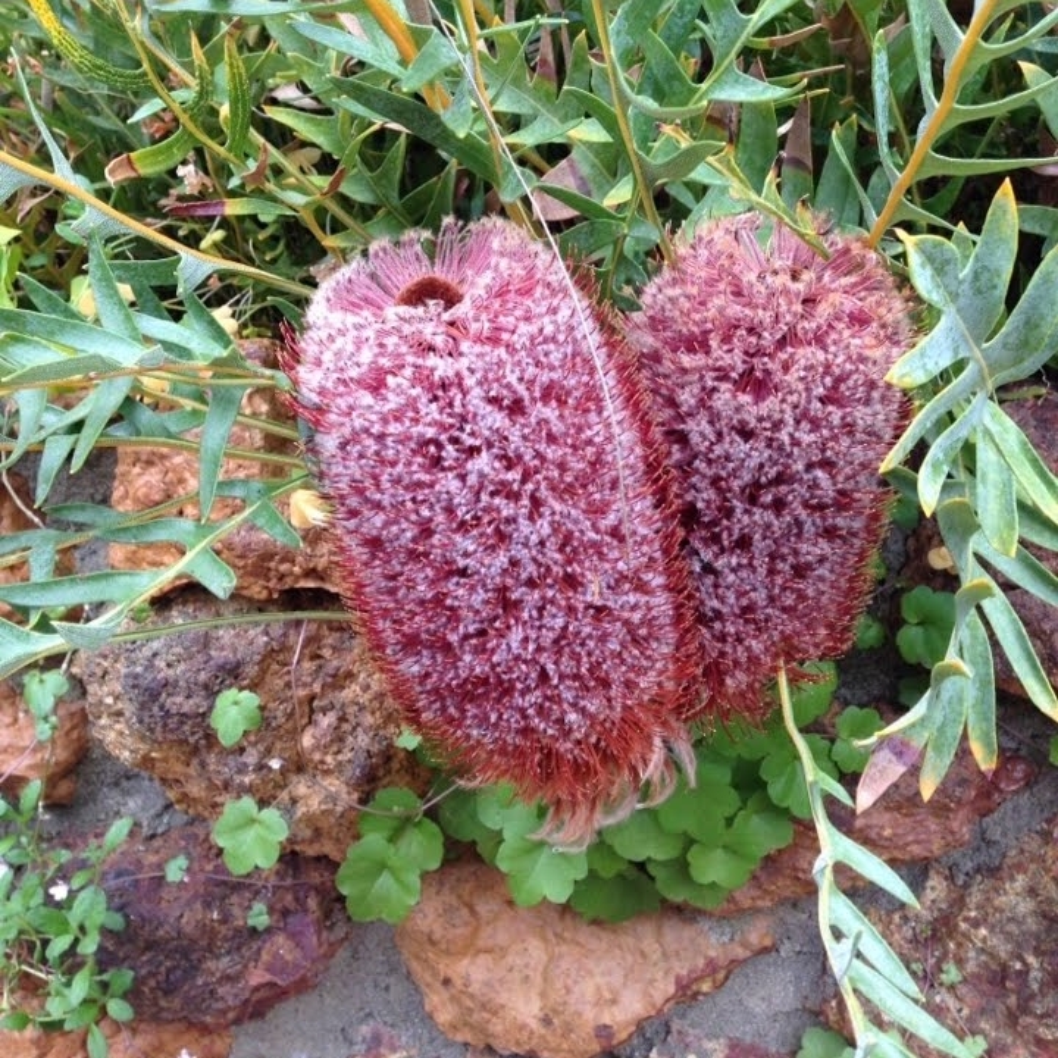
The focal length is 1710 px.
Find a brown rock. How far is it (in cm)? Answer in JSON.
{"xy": [296, 710], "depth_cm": 53.8}
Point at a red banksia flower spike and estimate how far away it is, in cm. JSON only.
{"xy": [501, 516], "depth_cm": 38.3}
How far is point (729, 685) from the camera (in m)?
0.42
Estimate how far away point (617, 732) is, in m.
0.41
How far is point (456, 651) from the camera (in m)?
0.40
